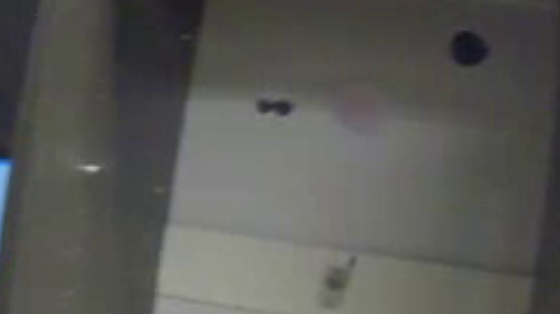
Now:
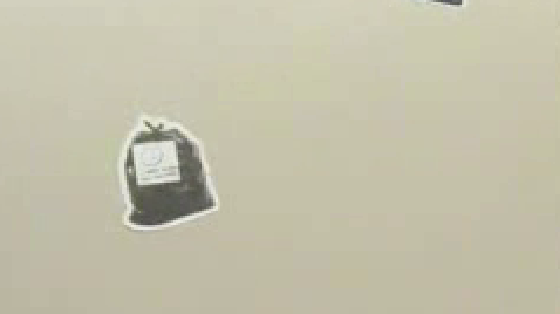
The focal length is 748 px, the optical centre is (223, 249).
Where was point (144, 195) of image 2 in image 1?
moved
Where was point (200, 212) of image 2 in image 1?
moved
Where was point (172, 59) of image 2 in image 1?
moved
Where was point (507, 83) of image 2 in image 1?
moved
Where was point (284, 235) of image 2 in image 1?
moved
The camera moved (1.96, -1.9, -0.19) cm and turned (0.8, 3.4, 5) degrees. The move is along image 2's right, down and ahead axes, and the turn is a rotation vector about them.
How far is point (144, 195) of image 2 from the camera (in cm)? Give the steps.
In image 1: it moved, so can't triangulate
Estimated depth ≈ 29.8 cm
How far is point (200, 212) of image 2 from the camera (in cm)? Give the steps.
In image 1: it moved, so can't triangulate
Estimated depth ≈ 30.3 cm
